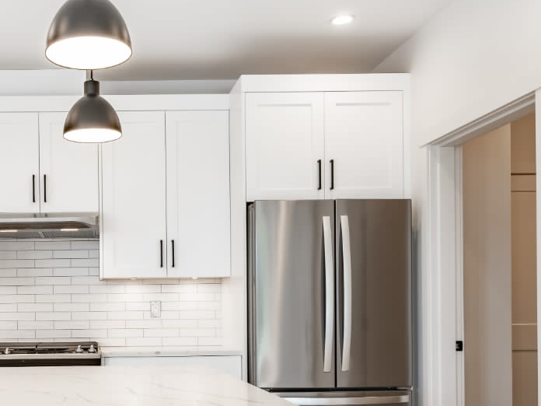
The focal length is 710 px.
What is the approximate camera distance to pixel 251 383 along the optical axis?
426 centimetres

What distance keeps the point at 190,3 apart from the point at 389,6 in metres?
1.09

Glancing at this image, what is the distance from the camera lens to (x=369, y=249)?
4.31 metres

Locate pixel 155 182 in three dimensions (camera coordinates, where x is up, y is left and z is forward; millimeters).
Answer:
(134, 744, 4591)

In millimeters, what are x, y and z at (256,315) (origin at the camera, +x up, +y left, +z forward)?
(-656, 96, 4210)

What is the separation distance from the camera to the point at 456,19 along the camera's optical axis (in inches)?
165

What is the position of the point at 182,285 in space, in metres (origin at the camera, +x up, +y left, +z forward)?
(-0.56, 0.61, 4.86)

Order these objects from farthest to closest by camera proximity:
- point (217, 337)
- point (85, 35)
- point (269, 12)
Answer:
point (217, 337), point (269, 12), point (85, 35)

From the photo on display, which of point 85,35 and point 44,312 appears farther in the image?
point 44,312

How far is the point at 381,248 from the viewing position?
4326 mm

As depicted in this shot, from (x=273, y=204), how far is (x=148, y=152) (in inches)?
36.3

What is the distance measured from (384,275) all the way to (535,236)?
1.53 metres

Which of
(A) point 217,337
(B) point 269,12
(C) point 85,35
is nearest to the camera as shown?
(C) point 85,35

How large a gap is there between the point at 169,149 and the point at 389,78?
4.51 feet

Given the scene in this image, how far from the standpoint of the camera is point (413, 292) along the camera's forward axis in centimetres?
445

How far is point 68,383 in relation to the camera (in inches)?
87.7

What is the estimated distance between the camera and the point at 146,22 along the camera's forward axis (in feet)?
13.2

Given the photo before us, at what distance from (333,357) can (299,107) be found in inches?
59.3

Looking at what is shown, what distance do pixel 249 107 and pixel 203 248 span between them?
915 millimetres

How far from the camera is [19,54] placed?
433cm

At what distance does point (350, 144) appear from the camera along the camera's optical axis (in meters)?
4.61

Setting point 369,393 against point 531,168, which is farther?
point 531,168
